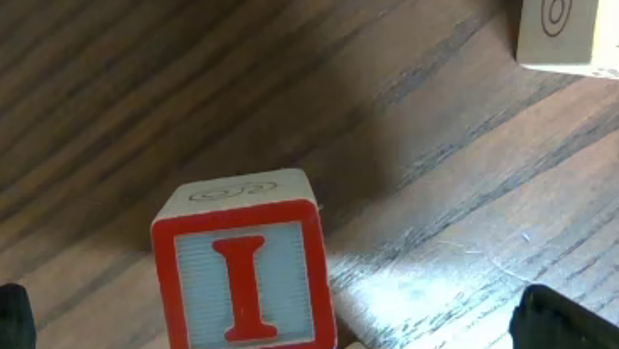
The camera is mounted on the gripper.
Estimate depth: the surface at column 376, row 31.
It's roughly 12.3 centimeters from the lens.
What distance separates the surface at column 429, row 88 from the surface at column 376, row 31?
roughly 1.8 centimeters
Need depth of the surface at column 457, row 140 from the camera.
Roughly 12.9 centimeters from the viewpoint.
